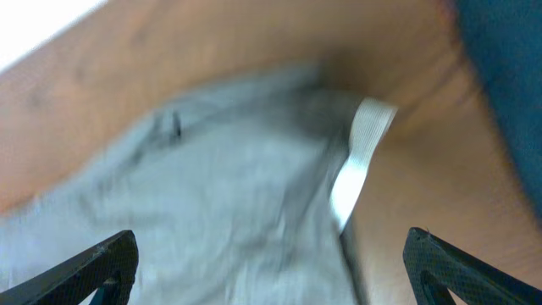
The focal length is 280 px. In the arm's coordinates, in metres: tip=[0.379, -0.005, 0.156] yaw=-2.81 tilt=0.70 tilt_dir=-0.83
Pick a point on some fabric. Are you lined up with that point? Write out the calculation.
Fabric: pixel (213, 179)
Where the gripper would land, going straight down: (326, 225)
Offset right in the image ≈ -0.114 m
Offset up in the image ≈ 0.044 m
Image right, in the arm's axes = (cos(yaw), sin(yaw)) = (cos(-2.81), sin(-2.81)) = (-0.946, -0.326)
Image up, in the arm's axes = (-sin(yaw), cos(yaw)) = (0.326, -0.946)
Move = offset right × image right + offset up × image up = -0.114 × (-0.946, -0.326) + 0.044 × (0.326, -0.946) = (0.122, -0.004) m
New position = tip + move = (0.379, -0.005) + (0.122, -0.004) = (0.501, -0.009) m
Distance to move = √(0.122² + (-0.004)²) = 0.122 m
Lined up (within 0.02 m)? 0.122 ≥ 0.02, so no
